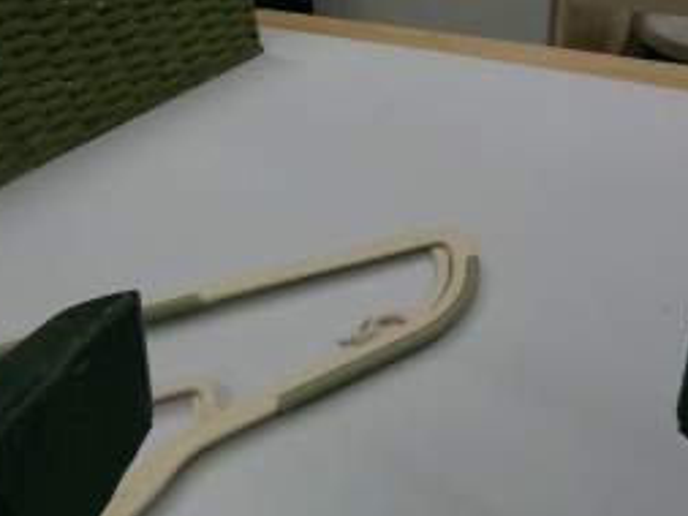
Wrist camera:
| depth at the surface at column 626, row 145 | 0.358 meters |
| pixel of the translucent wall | not visible |
| the surface at column 637, row 180 z-depth | 0.329 meters |
